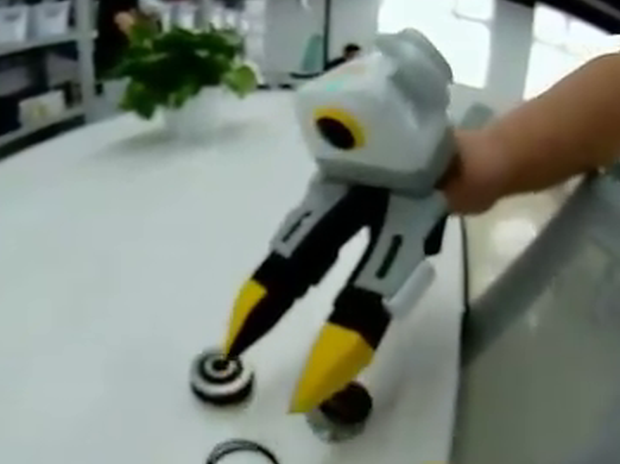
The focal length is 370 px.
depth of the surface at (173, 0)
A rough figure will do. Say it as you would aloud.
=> two hundred sixty-four centimetres
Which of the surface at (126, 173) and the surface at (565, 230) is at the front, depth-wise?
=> the surface at (565, 230)
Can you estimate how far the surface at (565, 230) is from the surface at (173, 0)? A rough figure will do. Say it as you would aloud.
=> three hundred forty-five centimetres
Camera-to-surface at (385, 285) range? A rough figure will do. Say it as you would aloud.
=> seventeen centimetres
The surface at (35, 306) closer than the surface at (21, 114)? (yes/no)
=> yes
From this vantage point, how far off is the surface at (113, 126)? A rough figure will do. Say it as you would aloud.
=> one hundred six centimetres
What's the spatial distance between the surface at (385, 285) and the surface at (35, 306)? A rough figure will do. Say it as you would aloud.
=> thirty-two centimetres
